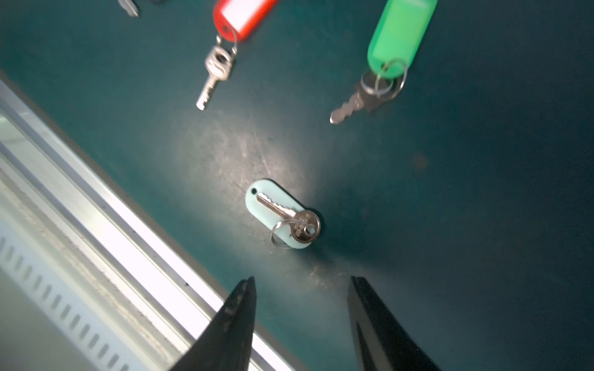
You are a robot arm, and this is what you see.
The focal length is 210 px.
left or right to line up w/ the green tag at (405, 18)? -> Right.
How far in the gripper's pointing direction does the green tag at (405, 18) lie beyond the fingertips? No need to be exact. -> 7 centimeters.
